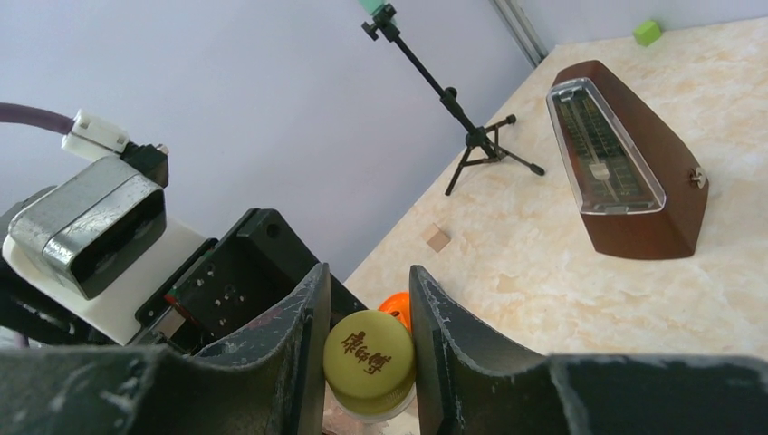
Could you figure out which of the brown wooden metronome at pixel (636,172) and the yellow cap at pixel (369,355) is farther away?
brown wooden metronome
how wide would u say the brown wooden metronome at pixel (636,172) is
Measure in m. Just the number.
0.11
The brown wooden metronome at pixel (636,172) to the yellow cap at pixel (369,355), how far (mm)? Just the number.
327
